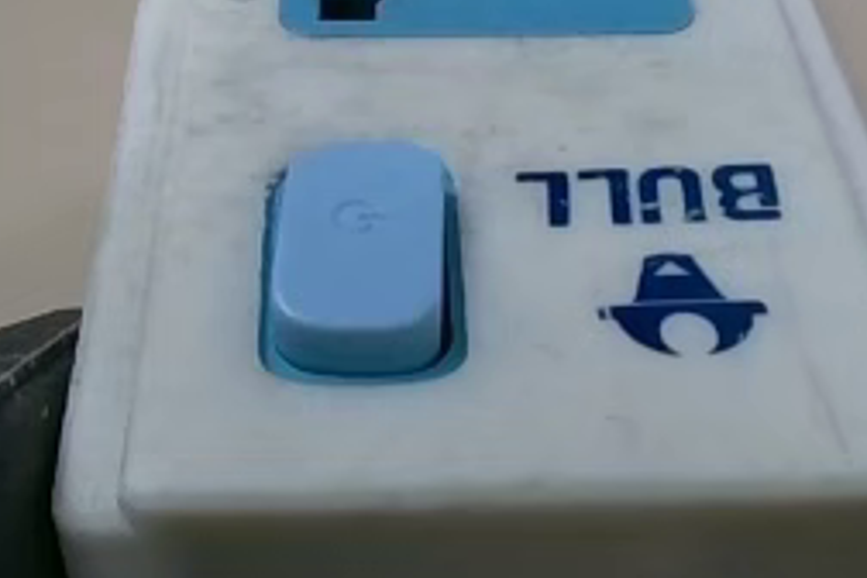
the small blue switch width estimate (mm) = 10
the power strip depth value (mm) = 76
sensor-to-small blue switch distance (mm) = 80
